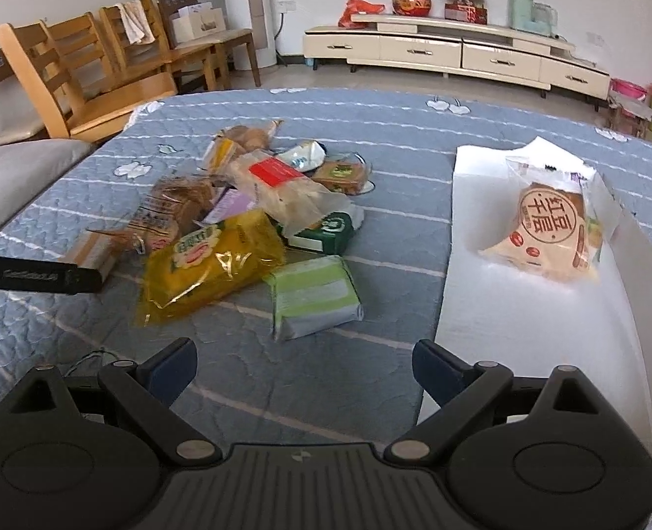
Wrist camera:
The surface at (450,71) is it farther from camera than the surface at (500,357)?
Yep
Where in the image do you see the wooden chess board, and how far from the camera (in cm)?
The camera can't see the wooden chess board from here.
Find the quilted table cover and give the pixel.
(375,115)
